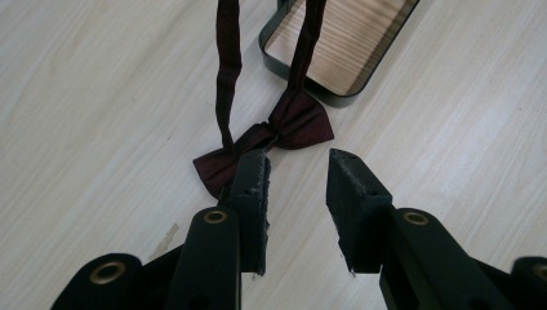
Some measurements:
Prompt: Find the depth of the surface at column 38, row 203. Use a full sentence.
Response: From the lens, the surface at column 38, row 203 is about 25.6 centimeters away.

Prompt: Along the viewing direction, how far away is the surface at column 115, row 203? Use a full sentence.
Response: Along the camera's viewing axis, the surface at column 115, row 203 is 25.1 centimeters out.

Prompt: does the surface at column 345, row 43 sit further than 10 centimeters away from the lens
Response: yes

Prompt: From where this photo was taken, how far away is the surface at column 58, row 14? Use a full sentence.
Response: The distance from the camera to the surface at column 58, row 14 comes out to 28.6 centimeters.

Prompt: Work out how far the surface at column 90, row 193 is from the camera's viewpoint. Use a full sentence.
Response: From the lens, the surface at column 90, row 193 is about 25.4 centimeters away.

